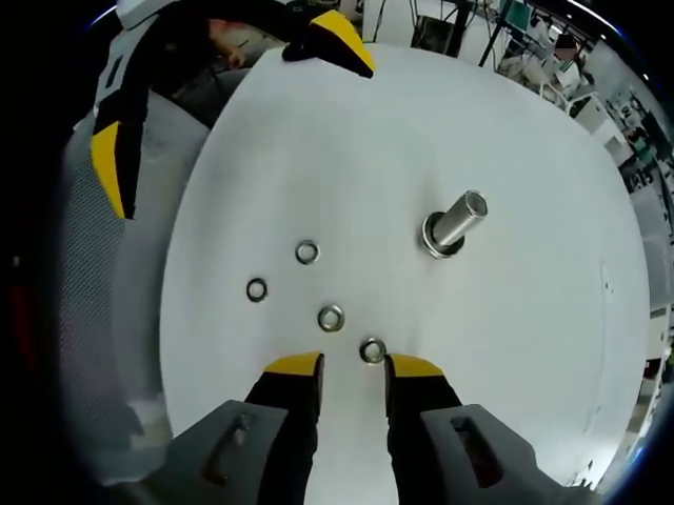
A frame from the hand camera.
Given the spot at (322,130) and the spot at (490,296), the farther one from the lens is the spot at (322,130).
The distance from the camera to the spot at (329,288) is 16.1 cm.
In the real scene, the spot at (417,124) and the spot at (400,262) are separated by 16.2 cm, point to point.
The distance between the camera and the spot at (417,124) comes out to 20.8 cm.
The z-distance from the camera to the spot at (400,262) is 16.6 cm.
The spot at (170,224) and the spot at (329,288) sit about 18.7 cm from each other.
Between the spot at (449,325) and the spot at (170,224), the one that lies farther from the camera is the spot at (170,224).
